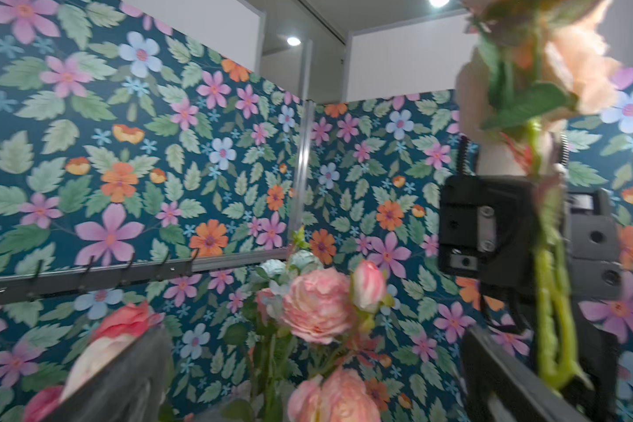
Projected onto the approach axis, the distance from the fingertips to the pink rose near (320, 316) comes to 8.7 cm.
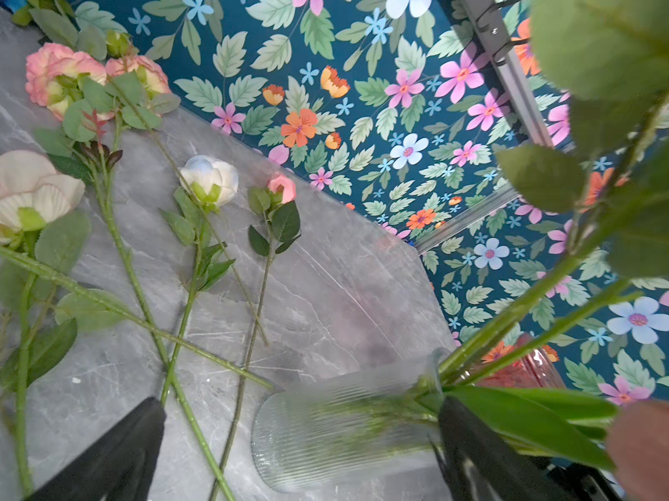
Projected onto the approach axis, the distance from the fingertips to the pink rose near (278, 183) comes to 40.9 cm.
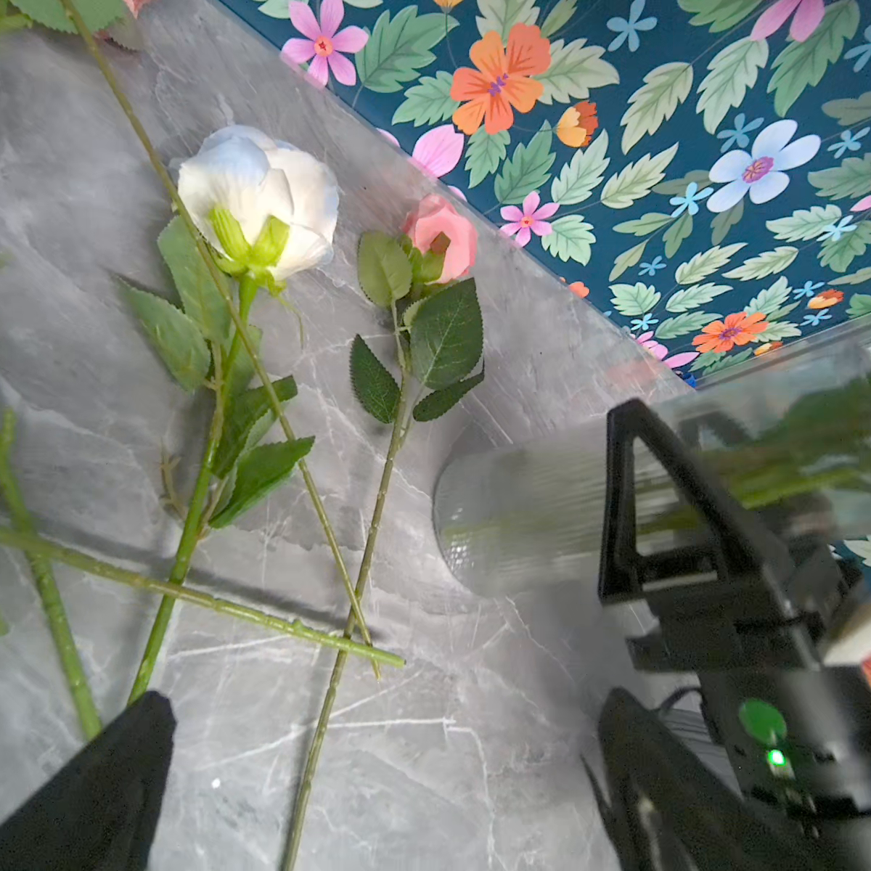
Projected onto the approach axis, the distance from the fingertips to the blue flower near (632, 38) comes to 37.2 cm.
